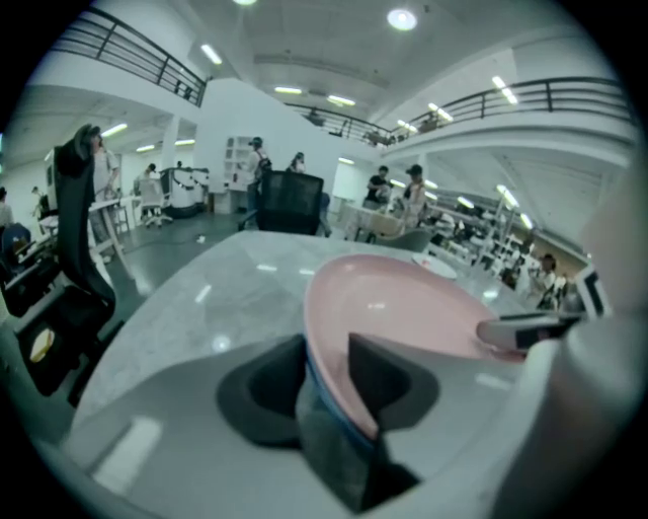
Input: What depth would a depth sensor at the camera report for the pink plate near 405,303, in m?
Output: 0.16
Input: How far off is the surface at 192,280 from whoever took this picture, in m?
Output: 0.18
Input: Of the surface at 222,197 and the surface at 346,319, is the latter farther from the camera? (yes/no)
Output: no
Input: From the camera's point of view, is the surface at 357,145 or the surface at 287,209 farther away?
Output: surface at 357,145
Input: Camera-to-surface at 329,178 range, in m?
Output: 3.57
